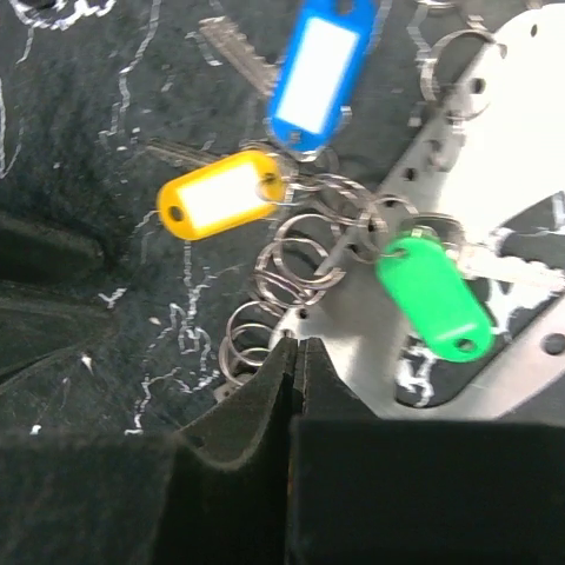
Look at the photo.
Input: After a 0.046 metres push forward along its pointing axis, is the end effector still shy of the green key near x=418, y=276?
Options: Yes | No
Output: No
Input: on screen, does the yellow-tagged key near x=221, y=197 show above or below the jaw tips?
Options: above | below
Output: above
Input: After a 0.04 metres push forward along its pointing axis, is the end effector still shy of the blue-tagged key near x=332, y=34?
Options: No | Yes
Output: Yes
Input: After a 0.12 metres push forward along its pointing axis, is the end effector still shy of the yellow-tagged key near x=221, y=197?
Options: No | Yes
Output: No
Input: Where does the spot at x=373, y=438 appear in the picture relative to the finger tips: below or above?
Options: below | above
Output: below
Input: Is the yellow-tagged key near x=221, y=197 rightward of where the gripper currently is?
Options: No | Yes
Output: No
